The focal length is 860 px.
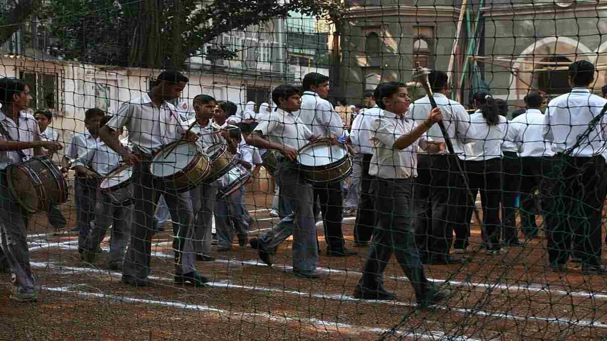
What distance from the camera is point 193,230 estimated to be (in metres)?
7.51

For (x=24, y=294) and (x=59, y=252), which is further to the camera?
(x=59, y=252)

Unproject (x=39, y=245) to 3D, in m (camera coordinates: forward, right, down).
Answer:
(8.25, -2.53, 0.72)

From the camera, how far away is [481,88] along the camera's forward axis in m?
6.43

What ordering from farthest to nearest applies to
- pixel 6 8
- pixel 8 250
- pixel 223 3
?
pixel 6 8
pixel 223 3
pixel 8 250

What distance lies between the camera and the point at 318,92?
821 centimetres

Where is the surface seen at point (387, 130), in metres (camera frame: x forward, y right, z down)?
(6.16, 0.60, -0.29)

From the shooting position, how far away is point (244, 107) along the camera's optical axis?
46.8 feet

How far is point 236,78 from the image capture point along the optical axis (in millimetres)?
7562

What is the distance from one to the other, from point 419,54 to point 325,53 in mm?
1334

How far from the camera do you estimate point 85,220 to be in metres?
9.45

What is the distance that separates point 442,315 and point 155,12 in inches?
135

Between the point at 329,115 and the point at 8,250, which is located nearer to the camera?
the point at 8,250

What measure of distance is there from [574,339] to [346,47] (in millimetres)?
2944

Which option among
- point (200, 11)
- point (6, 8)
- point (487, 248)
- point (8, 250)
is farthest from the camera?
point (6, 8)

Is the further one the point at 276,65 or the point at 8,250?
the point at 276,65

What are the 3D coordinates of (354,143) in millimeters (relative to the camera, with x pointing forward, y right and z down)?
(9391, 554, -298)

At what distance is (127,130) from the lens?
7.10 m

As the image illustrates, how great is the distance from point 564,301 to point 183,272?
9.79ft

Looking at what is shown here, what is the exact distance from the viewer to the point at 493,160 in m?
9.21

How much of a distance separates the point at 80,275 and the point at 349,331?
3219mm

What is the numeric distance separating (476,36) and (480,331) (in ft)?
7.36

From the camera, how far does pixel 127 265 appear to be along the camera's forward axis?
7.14m
